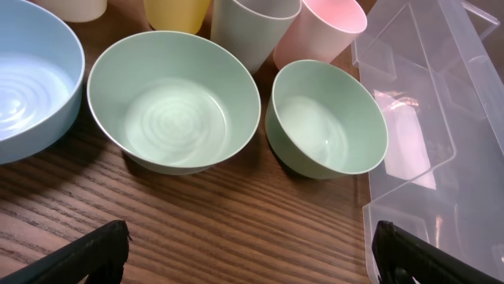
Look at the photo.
- Once the picture is rotated 180 degrees, which would have the larger top-origin y pixel value, the pink cup located at (331, 15) or the pale green cup located at (327, 136)?
= the pink cup
- Swinging the camera right or left: which one points it more at the light blue bowl located at (42, 64)?
= left
- If a plan requires the pale green cup located at (327, 136) to be right of the gripper in the camera view, is that requirement met?
= yes
